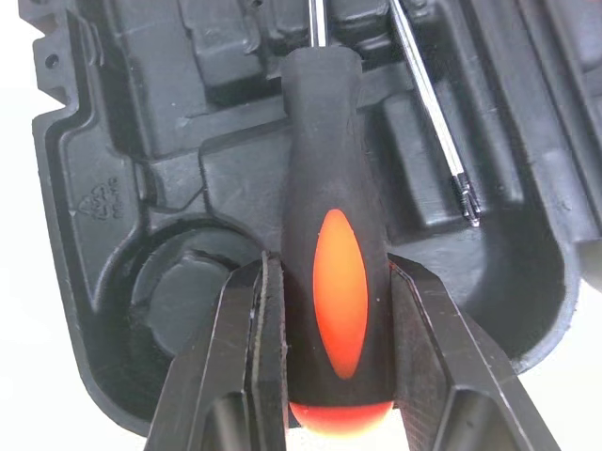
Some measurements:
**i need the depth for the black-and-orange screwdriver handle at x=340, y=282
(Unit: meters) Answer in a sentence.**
Seen from the camera, the black-and-orange screwdriver handle at x=340, y=282 lies at a depth of 0.078 meters.

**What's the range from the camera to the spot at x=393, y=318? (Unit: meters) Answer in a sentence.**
The distance from the camera to the spot at x=393, y=318 comes out to 0.082 meters.

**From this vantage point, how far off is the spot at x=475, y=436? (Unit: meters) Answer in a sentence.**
The distance from the camera to the spot at x=475, y=436 comes out to 0.056 meters.

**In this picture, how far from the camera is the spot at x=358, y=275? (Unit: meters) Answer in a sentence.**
The spot at x=358, y=275 has a depth from the camera of 0.079 meters.

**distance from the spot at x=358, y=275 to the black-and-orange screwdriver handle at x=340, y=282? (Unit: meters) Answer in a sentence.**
A straight line from the spot at x=358, y=275 to the black-and-orange screwdriver handle at x=340, y=282 would be 0.004 meters long.

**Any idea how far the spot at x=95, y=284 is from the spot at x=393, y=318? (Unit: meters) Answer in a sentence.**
The direct distance between the spot at x=95, y=284 and the spot at x=393, y=318 works out to 0.093 meters.

